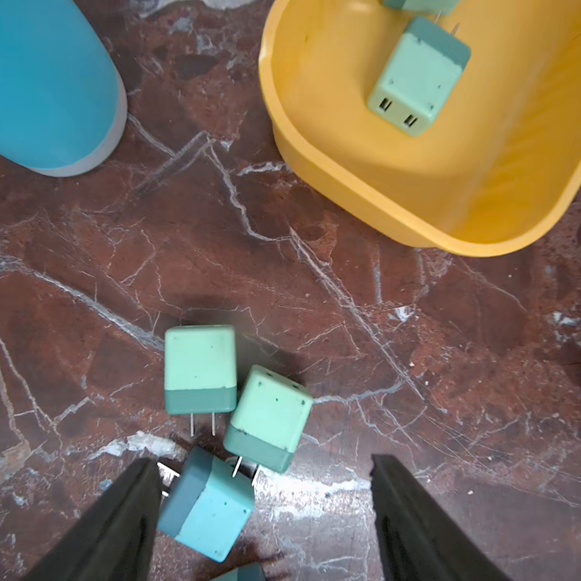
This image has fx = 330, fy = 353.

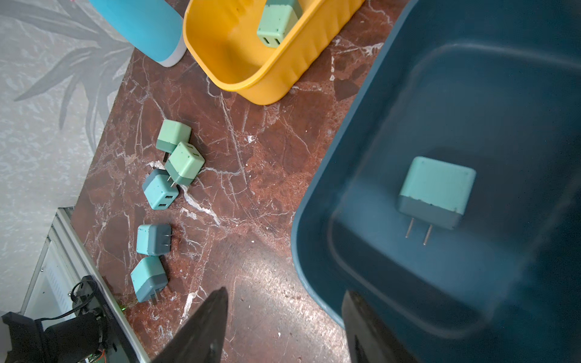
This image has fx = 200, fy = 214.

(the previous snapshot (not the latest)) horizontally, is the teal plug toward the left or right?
Right
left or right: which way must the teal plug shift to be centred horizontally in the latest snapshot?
Left
